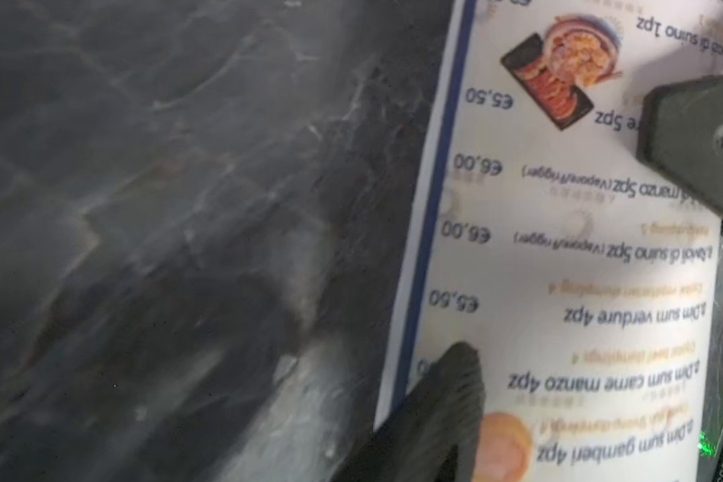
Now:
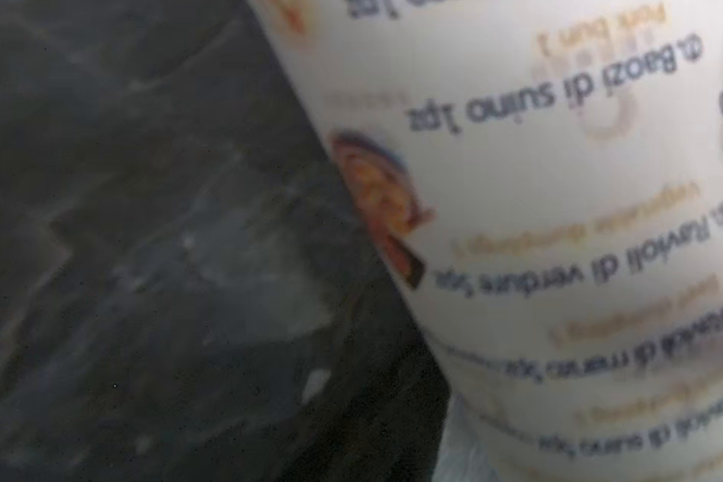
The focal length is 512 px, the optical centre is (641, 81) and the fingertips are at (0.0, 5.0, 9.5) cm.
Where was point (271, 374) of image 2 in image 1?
[249, 355]
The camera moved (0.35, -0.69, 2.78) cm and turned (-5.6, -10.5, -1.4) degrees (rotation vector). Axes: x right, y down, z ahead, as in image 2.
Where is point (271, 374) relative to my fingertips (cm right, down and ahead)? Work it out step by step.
In image 1: (249, 355)
Lens distortion: small
Without the rotation = (249, 355) rotated by (5.6, 10.5, 1.4) degrees = (388, 261)
Shift in x = 388 − 271 = 117 px
Pixels from centre = 388 − 641 = -253 px
Depth = (focal length × move right − pixels from centre × move ahead) ÷ shift = (512 × 0.35 − (-253) × 2.78) ÷ 117 = (179.2 − (-703.34)) ÷ 117 = 882.54 ÷ 117 = 7.5 cm
Right of the camera ≈ -5.5 cm
Down from the camera ≈ 4.0 cm
Offset = (right, down, depth) − fingertips = (-5.5, 4.0, 7.5) − (0.0, 5.0, 9.5) = (-5.5, -1.0, -2.0) cm
Is that point where the fingertips would close? no
